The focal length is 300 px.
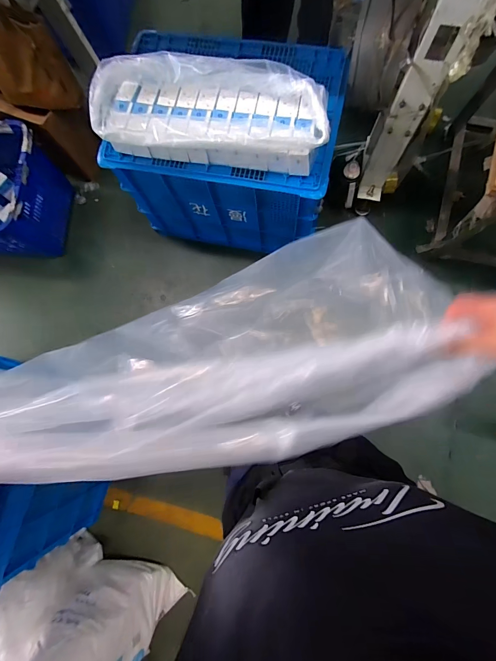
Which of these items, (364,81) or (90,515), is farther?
(90,515)

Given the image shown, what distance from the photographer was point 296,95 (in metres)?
0.91

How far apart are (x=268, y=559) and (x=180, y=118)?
3.692 ft

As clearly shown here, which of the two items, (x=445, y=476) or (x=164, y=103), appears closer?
(x=164, y=103)

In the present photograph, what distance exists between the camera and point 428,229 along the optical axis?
1386 millimetres

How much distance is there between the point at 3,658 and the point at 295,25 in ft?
8.72

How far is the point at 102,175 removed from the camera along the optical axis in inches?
62.55

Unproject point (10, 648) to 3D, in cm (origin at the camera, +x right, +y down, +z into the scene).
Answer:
(-63.3, 84.7, 80.5)

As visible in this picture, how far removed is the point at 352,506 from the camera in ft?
0.82

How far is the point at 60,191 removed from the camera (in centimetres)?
149.0

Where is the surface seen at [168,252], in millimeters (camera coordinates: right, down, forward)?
(-384, -377, 1467)

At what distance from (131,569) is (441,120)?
243.5 cm

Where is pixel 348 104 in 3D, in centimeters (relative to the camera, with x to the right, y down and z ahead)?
(36.7, -82.2, 110.1)

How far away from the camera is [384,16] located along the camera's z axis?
83.1cm

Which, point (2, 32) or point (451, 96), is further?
point (451, 96)

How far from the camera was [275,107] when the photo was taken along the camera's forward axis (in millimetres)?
931

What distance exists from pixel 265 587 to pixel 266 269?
18.11 inches

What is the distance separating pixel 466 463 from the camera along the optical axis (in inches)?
50.35

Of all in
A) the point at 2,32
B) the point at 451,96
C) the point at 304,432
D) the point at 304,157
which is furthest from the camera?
the point at 451,96

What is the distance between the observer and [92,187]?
1606mm

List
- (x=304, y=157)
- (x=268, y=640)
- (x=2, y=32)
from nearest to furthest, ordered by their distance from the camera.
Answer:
(x=268, y=640) → (x=304, y=157) → (x=2, y=32)

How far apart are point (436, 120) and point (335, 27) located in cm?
62.6

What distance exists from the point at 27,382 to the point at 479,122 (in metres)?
1.89
